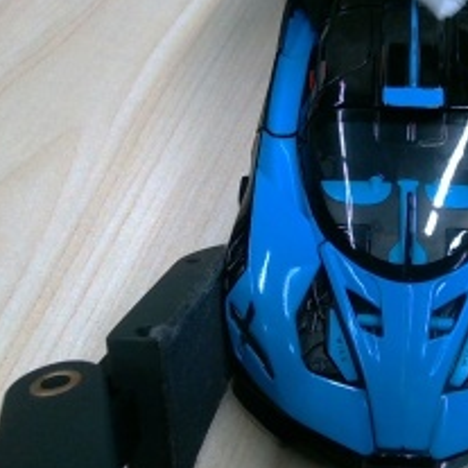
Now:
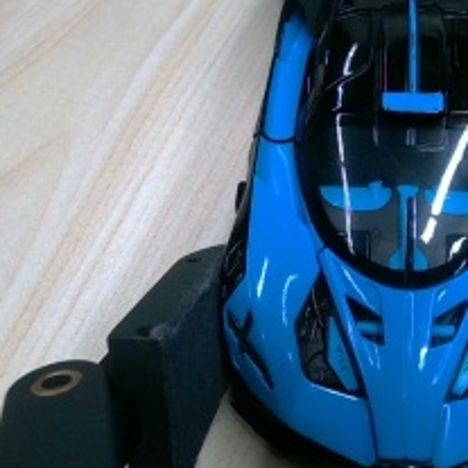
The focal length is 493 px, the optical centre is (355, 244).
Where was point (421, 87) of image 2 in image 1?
[422, 82]
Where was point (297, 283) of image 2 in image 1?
[298, 276]
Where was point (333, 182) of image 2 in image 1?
[334, 176]
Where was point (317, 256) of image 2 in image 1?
[318, 249]
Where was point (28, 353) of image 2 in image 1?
[41, 341]
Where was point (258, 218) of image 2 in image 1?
[261, 211]
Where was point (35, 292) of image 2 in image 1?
[47, 282]
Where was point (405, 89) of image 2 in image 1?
[406, 84]
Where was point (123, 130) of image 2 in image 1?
[130, 123]
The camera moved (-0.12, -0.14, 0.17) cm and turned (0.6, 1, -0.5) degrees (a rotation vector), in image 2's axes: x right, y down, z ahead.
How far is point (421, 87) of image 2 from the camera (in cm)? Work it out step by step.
In image 1: (422, 82)
Lens distortion: small
Without the rotation = (422, 82) rotated by (-0.6, -1, 0.5) degrees = (414, 89)
Disparity in x = 414 - 421 = -7 px, too small to triangulate
Estimated depth ~ 8.5 cm
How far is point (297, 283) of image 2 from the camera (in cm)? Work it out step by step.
In image 1: (298, 276)
Lens distortion: small
Without the rotation = (298, 276) rotated by (-0.6, -1, 0.5) degrees = (289, 281)
Disparity in x = 289 - 297 = -8 px, too small to triangulate
Estimated depth ~ 7.8 cm
